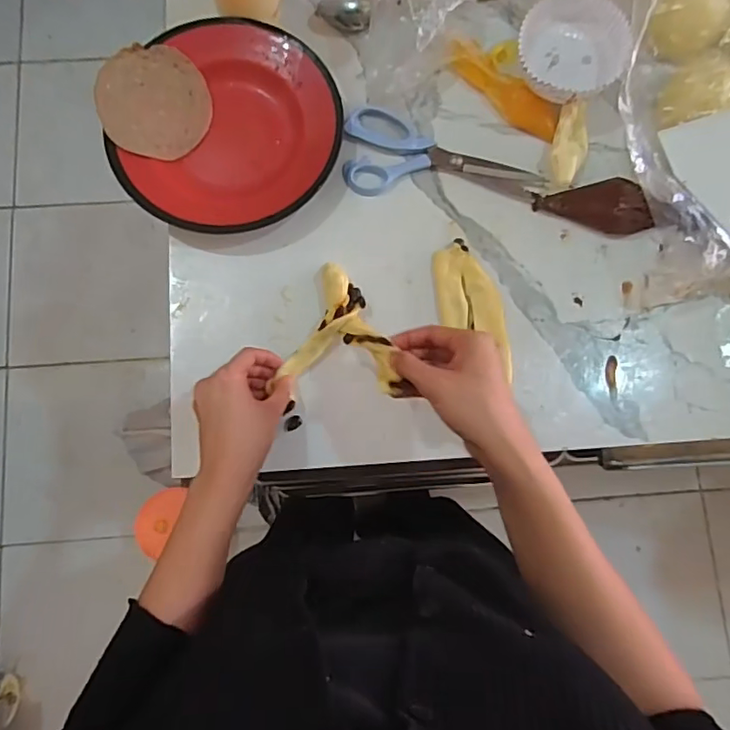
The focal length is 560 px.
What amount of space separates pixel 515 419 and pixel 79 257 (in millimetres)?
1264

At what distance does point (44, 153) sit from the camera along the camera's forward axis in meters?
1.42

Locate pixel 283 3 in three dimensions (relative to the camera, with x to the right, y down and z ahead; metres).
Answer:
(-0.083, -0.366, 0.555)

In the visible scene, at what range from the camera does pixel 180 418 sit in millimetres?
496

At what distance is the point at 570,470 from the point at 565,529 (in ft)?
3.52

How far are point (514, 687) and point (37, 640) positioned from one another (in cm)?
136.3

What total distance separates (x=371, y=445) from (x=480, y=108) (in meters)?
0.35

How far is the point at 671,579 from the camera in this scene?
131.8 cm

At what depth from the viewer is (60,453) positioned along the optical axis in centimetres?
132.5

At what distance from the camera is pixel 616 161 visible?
536 mm

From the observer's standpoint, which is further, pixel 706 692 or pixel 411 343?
pixel 706 692

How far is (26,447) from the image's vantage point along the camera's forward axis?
1301 millimetres

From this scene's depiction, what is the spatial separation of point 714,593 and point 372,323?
4.126 feet

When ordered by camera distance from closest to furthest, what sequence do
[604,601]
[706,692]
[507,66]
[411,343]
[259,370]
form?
1. [604,601]
2. [411,343]
3. [259,370]
4. [507,66]
5. [706,692]

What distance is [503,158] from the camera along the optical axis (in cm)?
54.7

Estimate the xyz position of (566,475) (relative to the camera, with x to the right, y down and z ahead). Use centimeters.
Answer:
(47.7, 26.0, 133.7)

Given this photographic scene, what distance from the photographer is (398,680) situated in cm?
25.4

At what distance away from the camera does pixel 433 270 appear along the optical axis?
0.52 m

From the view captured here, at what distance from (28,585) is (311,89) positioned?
1.28 meters

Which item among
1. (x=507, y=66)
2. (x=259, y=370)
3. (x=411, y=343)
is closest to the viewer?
(x=411, y=343)

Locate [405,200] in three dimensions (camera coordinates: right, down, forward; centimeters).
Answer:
(3.9, -15.8, 53.1)

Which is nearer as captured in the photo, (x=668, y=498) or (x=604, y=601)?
(x=604, y=601)

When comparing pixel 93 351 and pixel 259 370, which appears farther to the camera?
pixel 93 351
